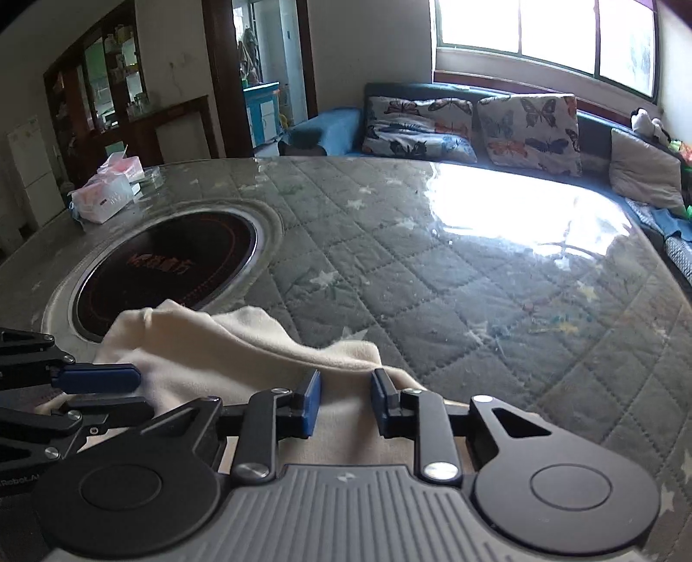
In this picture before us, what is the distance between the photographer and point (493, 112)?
1.410 m

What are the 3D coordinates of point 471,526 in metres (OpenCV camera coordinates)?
(0.022, 0.039, 0.042)

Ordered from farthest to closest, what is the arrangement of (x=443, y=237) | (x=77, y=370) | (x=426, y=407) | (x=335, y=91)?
1. (x=335, y=91)
2. (x=443, y=237)
3. (x=77, y=370)
4. (x=426, y=407)

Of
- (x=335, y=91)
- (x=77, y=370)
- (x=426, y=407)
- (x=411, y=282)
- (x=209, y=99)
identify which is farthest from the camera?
(x=209, y=99)

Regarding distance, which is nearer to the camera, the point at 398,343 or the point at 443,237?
the point at 398,343

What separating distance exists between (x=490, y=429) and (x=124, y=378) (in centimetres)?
19.2

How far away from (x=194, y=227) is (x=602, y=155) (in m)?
2.117

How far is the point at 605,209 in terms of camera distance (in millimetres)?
351

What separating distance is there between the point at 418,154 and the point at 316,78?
3.175 ft

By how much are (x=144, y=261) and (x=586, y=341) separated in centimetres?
44.2

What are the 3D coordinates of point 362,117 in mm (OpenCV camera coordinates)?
(97, -1063, 1647)

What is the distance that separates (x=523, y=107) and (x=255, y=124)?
2439 mm

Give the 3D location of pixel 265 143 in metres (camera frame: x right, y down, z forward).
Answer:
(-0.852, -1.662, 3.033)

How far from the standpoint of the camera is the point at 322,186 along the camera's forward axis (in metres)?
0.417

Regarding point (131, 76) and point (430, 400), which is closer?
point (430, 400)

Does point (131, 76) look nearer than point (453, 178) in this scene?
No

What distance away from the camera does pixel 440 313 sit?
22.5 cm

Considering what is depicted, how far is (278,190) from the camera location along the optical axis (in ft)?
1.380

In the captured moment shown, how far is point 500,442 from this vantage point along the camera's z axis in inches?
2.46

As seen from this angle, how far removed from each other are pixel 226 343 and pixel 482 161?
1664 millimetres

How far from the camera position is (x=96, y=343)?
22.6 cm

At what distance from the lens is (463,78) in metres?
1.711

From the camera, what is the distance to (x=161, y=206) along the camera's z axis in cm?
44.2
